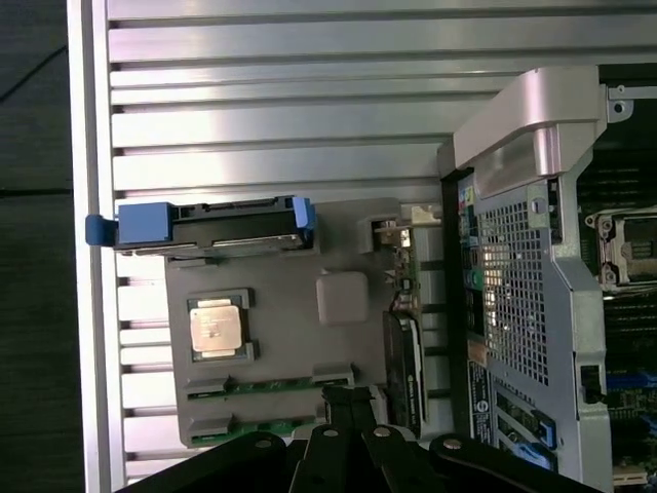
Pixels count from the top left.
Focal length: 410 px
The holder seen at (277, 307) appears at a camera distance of 14 inches.
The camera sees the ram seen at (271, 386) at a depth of 14 inches.
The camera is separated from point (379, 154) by 15 inches.
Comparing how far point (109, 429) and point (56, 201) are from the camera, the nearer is point (109, 429).
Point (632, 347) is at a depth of 14 inches.
